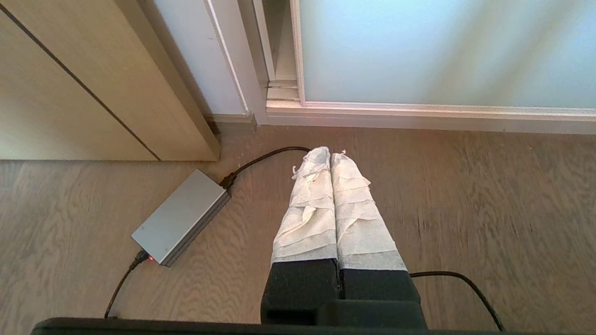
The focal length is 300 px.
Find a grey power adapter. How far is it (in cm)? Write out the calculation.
Position in the image: (170, 228)
Edges: (148, 253), (215, 182)
Span in the image = sqrt((215 - 148)^2 + (253 - 182)^2) = 98 px
Actual span: about 20.5 cm
Depth = focal length * actual span / span in the image = 300 * 20.5 / 98 = 62.8 cm
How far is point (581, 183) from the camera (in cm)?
73.5
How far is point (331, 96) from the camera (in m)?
0.755
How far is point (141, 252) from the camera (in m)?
0.705
